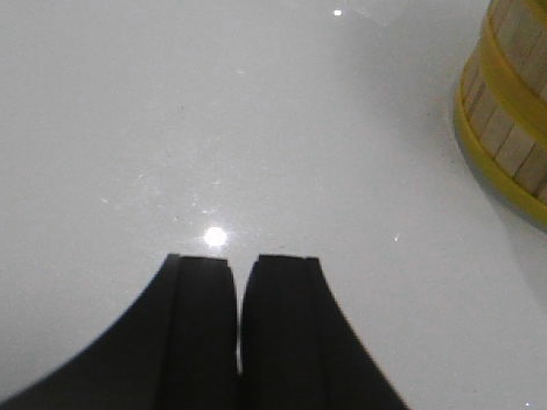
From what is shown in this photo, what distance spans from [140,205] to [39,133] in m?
0.100

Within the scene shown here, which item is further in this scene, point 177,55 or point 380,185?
point 177,55

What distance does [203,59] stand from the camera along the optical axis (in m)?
0.455

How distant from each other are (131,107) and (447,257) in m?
0.244

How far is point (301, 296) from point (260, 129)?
320mm

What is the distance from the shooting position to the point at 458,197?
0.390 meters

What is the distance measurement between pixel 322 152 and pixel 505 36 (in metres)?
0.135

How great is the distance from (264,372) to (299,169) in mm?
317

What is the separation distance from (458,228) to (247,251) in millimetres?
136

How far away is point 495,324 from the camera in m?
0.340

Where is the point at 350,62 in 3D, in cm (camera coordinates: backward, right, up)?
(-46.3, 6.2, 11.6)

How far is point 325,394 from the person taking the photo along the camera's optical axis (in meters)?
0.080

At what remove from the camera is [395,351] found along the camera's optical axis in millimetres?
327

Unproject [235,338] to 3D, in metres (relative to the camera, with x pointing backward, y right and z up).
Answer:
(-0.092, -0.006, -0.021)

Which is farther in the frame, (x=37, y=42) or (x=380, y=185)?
(x=37, y=42)

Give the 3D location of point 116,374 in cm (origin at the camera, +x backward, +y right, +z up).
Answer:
(-7.6, -2.1, -2.2)

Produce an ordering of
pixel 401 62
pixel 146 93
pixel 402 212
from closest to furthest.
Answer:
pixel 402 212, pixel 146 93, pixel 401 62

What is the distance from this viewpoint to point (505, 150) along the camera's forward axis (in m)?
0.373

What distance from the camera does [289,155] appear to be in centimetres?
40.2

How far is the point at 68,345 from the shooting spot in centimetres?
31.5

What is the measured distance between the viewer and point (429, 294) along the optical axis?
1.142 ft

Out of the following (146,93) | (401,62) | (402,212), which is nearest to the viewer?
(402,212)

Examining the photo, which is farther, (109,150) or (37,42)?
(37,42)
